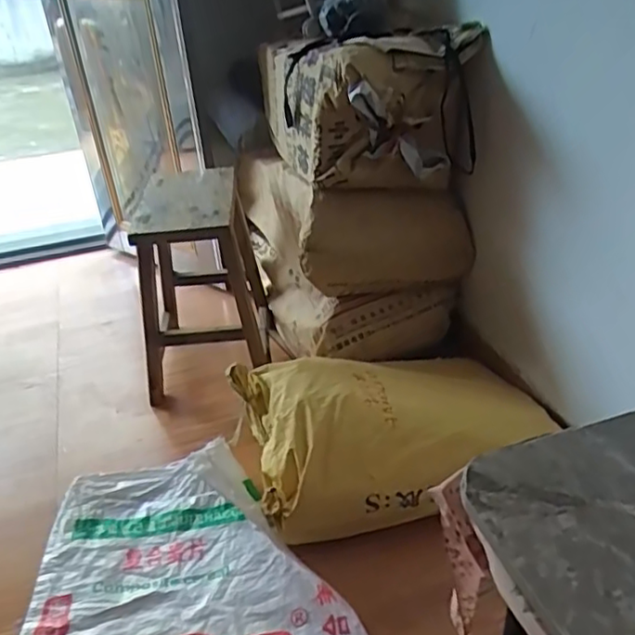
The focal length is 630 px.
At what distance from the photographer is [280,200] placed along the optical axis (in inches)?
74.54

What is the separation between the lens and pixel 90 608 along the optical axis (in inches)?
48.30

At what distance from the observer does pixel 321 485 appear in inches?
48.74

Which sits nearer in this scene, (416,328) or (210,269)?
(416,328)

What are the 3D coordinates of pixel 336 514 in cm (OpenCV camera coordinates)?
(3.8, 39.1, 124.5)

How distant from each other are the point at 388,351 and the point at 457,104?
651 mm

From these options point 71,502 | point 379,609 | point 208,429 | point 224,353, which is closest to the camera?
point 379,609

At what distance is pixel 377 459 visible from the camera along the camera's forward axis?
126.8 centimetres

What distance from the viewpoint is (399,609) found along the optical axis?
1.175m

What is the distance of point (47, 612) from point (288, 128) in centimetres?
122.9

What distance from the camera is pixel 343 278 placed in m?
1.563

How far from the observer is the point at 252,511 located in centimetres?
125.6

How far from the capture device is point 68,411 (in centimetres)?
175.3

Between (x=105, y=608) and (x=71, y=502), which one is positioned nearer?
(x=105, y=608)

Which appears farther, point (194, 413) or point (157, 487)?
point (194, 413)

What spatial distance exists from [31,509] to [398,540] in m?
0.898

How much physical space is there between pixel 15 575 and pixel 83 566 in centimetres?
16.1

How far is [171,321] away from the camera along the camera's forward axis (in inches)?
80.21

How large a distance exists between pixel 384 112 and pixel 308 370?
61.0 centimetres

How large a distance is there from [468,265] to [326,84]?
62.3 centimetres

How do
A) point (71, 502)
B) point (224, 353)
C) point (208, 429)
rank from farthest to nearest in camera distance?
point (224, 353)
point (208, 429)
point (71, 502)

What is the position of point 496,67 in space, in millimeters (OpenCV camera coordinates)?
(411, -576, 1447)

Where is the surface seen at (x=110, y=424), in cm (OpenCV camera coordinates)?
(-56.9, 29.5, 173.1)
